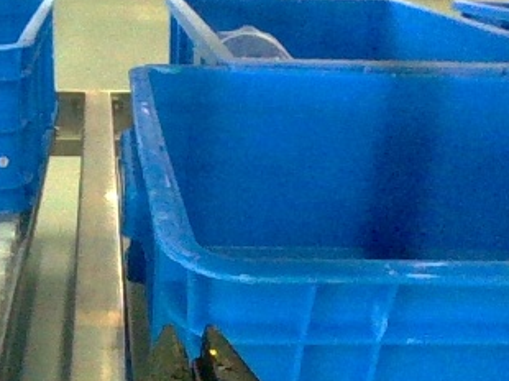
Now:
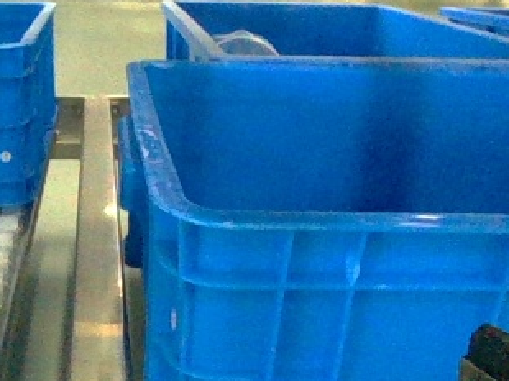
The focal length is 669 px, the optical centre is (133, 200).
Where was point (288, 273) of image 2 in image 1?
[308, 327]
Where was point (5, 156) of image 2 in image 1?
[2, 162]
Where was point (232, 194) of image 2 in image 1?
[239, 204]
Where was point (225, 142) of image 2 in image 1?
[232, 150]
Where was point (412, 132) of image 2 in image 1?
[429, 140]
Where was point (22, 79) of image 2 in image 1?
[19, 81]
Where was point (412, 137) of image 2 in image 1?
[428, 145]
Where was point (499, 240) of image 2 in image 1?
out of view
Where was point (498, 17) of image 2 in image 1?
out of view
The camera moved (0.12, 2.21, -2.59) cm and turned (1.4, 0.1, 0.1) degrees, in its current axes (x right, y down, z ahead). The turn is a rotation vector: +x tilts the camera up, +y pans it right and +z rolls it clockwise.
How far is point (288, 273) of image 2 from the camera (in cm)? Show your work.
In image 1: (308, 327)
Lens distortion: small
With the camera's turn undone = (308, 327) rotated by (-1.4, -0.1, -0.1) degrees = (308, 344)
Disparity in y = 344 - 273 = 71 px
Pixels from centre = 344 - 200 = 144 px
Depth = (focal length * move down - pixels from centre * move ahead) / disparity = (669 * 2.21 - 144 * (-2.59)) / 71 = (1478.49 - (-372.96)) / 71 = 1851.45 / 71 = 26.1 cm
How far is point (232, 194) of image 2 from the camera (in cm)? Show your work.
In image 1: (239, 204)
Lens distortion: small
With the camera's turn undone = (239, 204) rotated by (-1.4, -0.1, -0.1) degrees = (238, 220)
Disparity in y = 220 - 194 = 26 px
Pixels from centre = 220 - 200 = 20 px
Depth = (focal length * move down - pixels from centre * move ahead) / disparity = (669 * 2.21 - 20 * (-2.59)) / 26 = (1478.49 - (-51.8)) / 26 = 1530.29 / 26 = 58.9 cm
